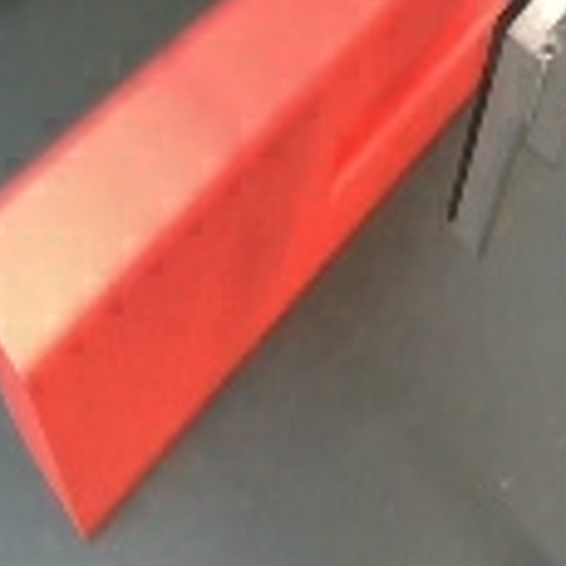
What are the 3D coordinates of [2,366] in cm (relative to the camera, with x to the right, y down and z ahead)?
(-4.9, 1.1, 13.5)

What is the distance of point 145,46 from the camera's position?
0.755 feet

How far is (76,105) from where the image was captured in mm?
220

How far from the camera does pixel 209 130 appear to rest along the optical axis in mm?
138

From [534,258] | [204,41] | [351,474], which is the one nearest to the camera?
[204,41]

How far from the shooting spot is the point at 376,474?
0.597ft

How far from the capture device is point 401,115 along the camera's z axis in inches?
7.55

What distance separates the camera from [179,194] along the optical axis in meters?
0.133

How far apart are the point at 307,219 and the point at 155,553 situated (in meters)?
0.065

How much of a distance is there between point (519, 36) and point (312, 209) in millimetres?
71

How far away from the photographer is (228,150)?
0.137 m

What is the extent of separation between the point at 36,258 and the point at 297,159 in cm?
5.5

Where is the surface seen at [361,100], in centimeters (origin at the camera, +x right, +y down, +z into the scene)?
(1.7, -3.0, 16.6)

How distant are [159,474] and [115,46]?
103 mm

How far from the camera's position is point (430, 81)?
19.6 cm

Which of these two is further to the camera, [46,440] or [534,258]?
[534,258]

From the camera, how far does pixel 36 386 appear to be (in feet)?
0.407

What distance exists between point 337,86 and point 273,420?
0.065m

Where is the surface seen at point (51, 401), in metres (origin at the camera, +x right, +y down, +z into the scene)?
(-0.039, 0.015, 0.130)

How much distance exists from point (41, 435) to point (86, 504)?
0.092 ft

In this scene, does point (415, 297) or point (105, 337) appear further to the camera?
point (415, 297)

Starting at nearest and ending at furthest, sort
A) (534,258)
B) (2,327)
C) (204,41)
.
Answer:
(2,327), (204,41), (534,258)

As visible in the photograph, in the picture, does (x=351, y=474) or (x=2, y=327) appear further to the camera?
(x=351, y=474)
